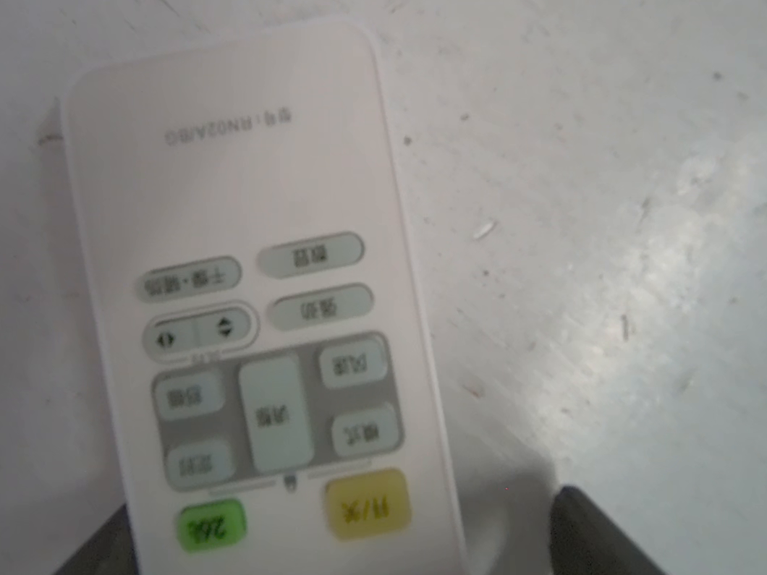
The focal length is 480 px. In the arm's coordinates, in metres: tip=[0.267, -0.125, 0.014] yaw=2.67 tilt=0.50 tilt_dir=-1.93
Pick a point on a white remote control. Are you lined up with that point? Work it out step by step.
White remote control: at (278, 420)
Where the gripper would land: (347, 519)
Error right in the image ≈ -0.011 m
Error up in the image ≈ 0.021 m
Image right, in the arm's axes = (cos(yaw), sin(yaw)) = (cos(2.67), sin(2.67)) = (-0.891, 0.454)
Image up, in the arm's axes = (-sin(yaw), cos(yaw)) = (-0.454, -0.891)
Move = error right × image right + error up × image up = -0.011 × (-0.891, 0.454) + 0.021 × (-0.454, -0.891) = (0.000, -0.024) m
Target = tip + move = (0.267, -0.125) + (0.000, -0.024) = (0.267, -0.149) m
Length of the move = √(0.000² + (-0.024)²) = 0.024 m
Lined up (within 0.02 m)? 0.024 ≥ 0.02, so no
